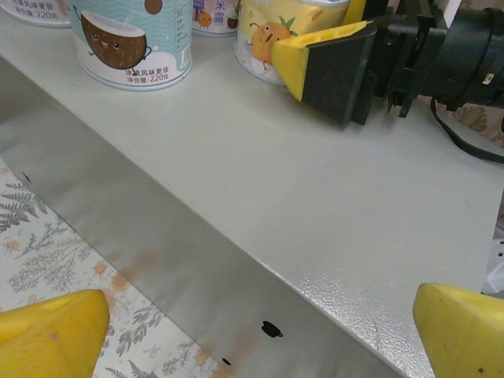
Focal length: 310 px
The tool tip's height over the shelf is 4.4 centimeters.
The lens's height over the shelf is 13.8 centimeters.
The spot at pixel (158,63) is 1.7 centimeters above the shelf.
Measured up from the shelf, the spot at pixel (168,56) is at 2.1 centimeters.
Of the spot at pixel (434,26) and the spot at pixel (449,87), the spot at pixel (434,26) is higher.
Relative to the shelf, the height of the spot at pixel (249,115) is 0.0 centimeters.
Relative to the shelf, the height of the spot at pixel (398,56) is 5.8 centimeters.
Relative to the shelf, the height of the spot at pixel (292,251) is 0.0 centimeters.
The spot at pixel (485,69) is 5.7 centimeters above the shelf.
